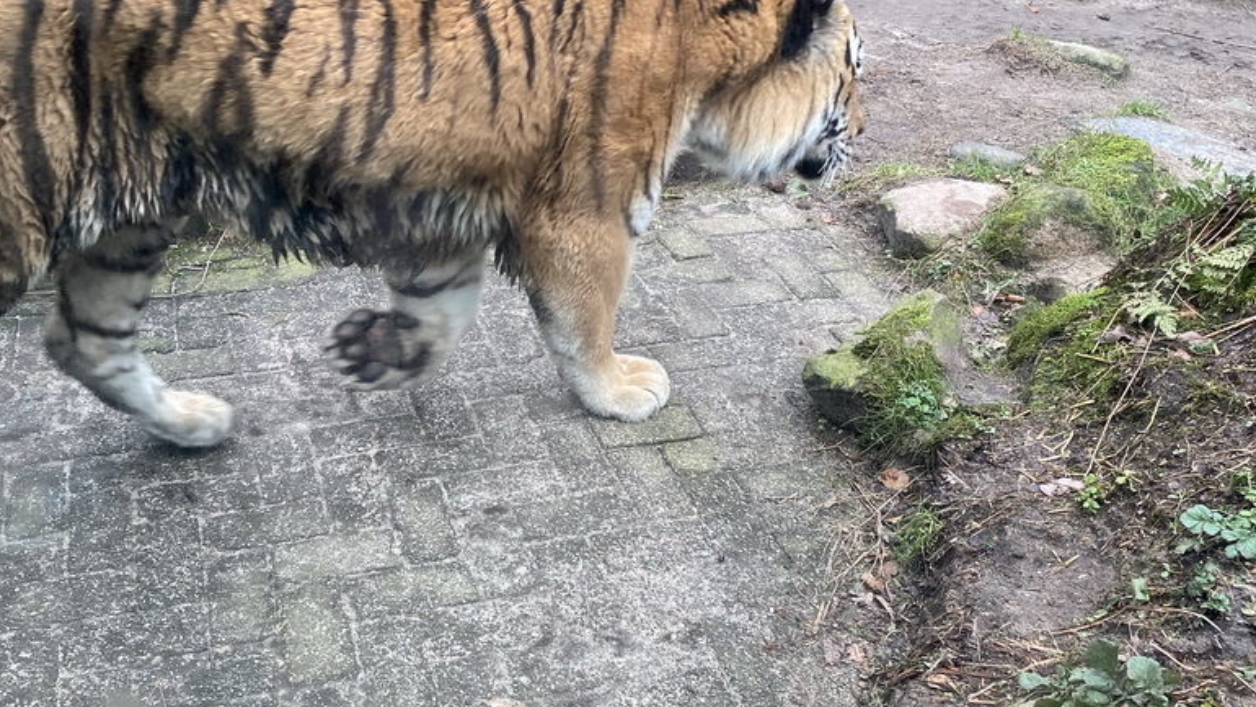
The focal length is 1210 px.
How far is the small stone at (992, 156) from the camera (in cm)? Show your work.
Edge pixels: (951, 147), (1024, 163)
Physical span ≈ 34.7 cm
Apparent span = √((1024 - 951)² + (163 - 147)²) = 75 px
Distance from the camera = focal length × physical span / apparent span = 1210 × 34.7 / 75 = 559.8 cm
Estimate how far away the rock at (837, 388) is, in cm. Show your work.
Edge pixels: (846, 345), (846, 429)
Physical span ≈ 27.0 cm
Apparent span = 429 - 345 = 84 px
Distance from the camera = focal length × physical span / apparent span = 1210 × 27.0 / 84 = 388.9 cm
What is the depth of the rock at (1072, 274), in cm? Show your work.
Edge pixels: (1026, 289), (1116, 262)
Physical span ≈ 34.8 cm
Apparent span = √((1116 - 1026)² + (289 - 262)²) = 94 px
Distance from the camera = focal length × physical span / apparent span = 1210 × 34.8 / 94 = 448.0 cm
